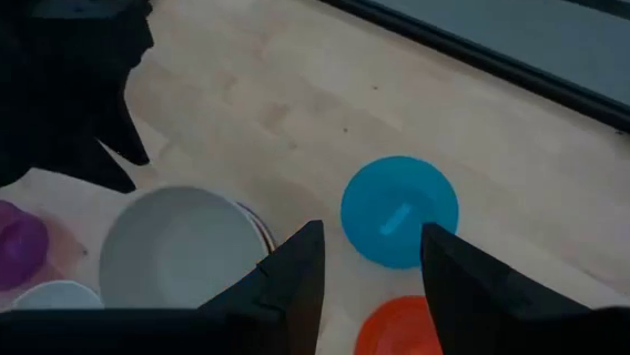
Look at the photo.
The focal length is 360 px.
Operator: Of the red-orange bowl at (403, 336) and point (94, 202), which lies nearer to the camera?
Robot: red-orange bowl at (403, 336)
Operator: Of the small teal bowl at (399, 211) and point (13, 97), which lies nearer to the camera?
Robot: point (13, 97)
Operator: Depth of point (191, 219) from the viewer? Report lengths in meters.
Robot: 0.396
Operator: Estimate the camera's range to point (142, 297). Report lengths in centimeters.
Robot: 38.7
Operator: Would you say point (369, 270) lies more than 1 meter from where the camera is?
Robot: no
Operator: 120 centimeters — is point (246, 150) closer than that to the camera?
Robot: yes
